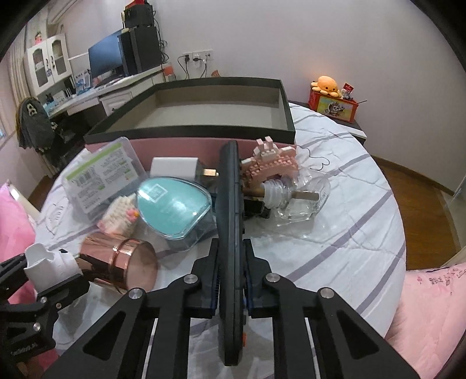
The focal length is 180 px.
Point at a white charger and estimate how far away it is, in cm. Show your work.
Position in the image: (174, 169)
Edges: (173, 177), (175, 156)
Span in pixels = √((175 - 173)² + (177 - 156)²) = 21 px
Actual span ≈ 2.0 cm
Distance = focal length · actual span / span in pixels = 180 · 2.0 / 21 = 17.1 cm
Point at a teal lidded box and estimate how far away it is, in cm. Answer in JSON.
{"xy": [174, 204], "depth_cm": 14.0}
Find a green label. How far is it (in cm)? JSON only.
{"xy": [102, 177], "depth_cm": 14.8}
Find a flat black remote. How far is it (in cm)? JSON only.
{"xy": [230, 233], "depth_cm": 9.1}
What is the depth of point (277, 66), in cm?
100.2
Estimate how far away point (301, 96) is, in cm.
113.4
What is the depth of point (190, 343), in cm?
9.3
